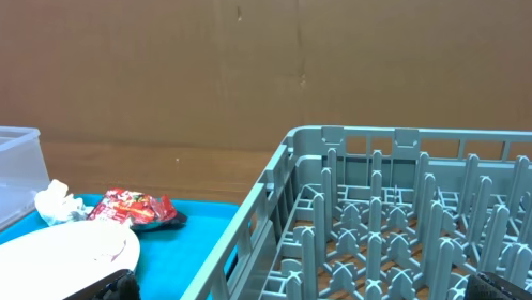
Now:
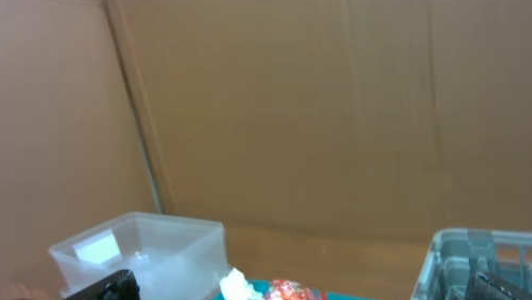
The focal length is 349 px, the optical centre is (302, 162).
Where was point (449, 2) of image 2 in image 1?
out of view
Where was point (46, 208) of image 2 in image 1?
out of view
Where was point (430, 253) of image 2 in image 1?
[282, 145]
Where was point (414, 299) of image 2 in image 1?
[258, 185]
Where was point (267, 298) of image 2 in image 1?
[99, 211]
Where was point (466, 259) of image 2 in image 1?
[319, 157]
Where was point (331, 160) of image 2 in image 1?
[185, 60]
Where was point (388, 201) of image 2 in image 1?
[248, 109]
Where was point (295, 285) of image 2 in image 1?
[137, 195]
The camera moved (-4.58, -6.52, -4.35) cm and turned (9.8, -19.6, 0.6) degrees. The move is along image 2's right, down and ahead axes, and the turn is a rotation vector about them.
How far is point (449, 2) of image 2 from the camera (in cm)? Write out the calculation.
In image 1: out of view, so can't triangulate
Depth ≈ 54.1 cm
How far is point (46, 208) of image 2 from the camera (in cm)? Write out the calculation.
In image 1: out of view, so can't triangulate
Depth ≈ 85.8 cm
